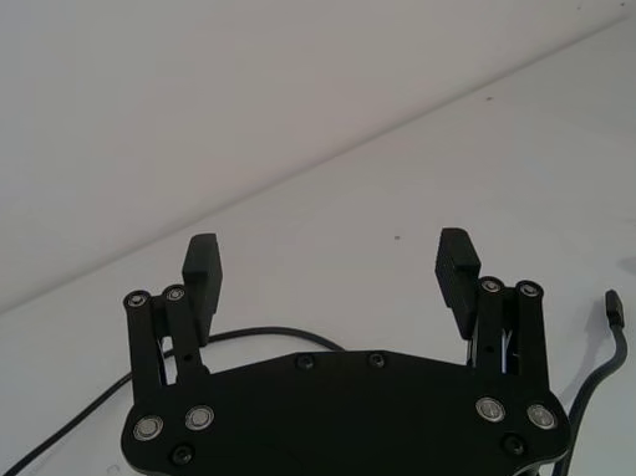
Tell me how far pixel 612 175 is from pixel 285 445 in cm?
44.1

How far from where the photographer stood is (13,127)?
0.411 m

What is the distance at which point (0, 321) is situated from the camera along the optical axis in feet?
1.493

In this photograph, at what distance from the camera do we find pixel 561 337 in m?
0.319

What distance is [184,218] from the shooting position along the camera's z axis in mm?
534

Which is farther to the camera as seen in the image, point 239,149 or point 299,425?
point 239,149

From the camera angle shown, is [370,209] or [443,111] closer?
[370,209]

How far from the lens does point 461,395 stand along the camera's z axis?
0.373 ft

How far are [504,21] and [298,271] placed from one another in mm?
461

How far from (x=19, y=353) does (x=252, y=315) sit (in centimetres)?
20.5

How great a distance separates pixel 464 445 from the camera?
0.341 ft

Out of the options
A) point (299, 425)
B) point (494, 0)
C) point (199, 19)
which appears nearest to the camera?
point (299, 425)

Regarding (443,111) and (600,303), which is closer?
(600,303)

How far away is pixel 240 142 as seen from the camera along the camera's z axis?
1.726ft

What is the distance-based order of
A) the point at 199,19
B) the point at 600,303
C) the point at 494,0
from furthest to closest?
the point at 494,0 > the point at 199,19 > the point at 600,303

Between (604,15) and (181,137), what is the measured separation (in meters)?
0.665

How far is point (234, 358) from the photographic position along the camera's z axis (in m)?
0.367

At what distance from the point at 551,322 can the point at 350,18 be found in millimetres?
373

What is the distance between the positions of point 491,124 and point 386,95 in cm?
12.9

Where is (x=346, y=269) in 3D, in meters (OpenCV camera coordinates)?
(0.025, 0.026, 0.425)

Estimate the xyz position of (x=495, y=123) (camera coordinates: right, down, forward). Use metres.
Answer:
(0.210, -0.135, 0.574)

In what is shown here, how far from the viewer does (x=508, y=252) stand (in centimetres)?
39.3

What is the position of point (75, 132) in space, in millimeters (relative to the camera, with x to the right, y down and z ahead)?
(-221, -96, 438)
